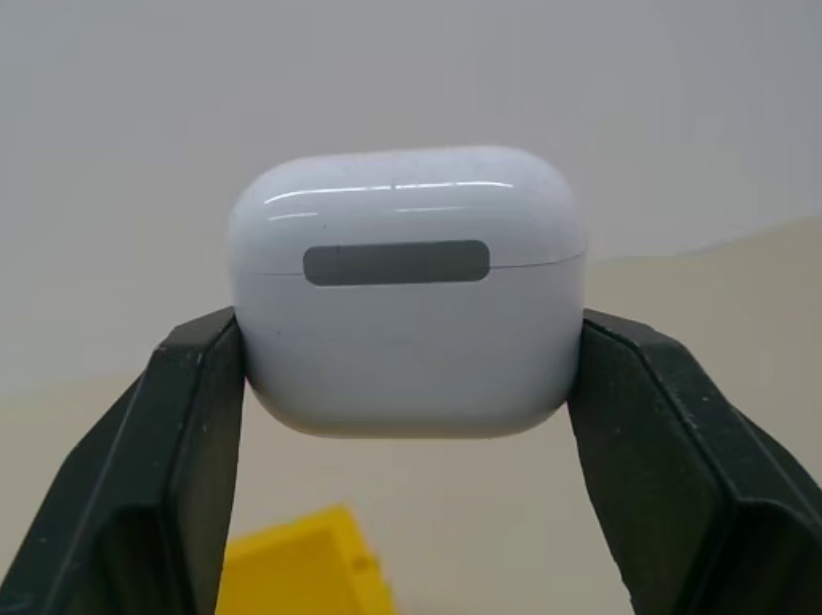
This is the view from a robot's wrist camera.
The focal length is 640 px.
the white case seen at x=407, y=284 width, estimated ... 5 centimeters
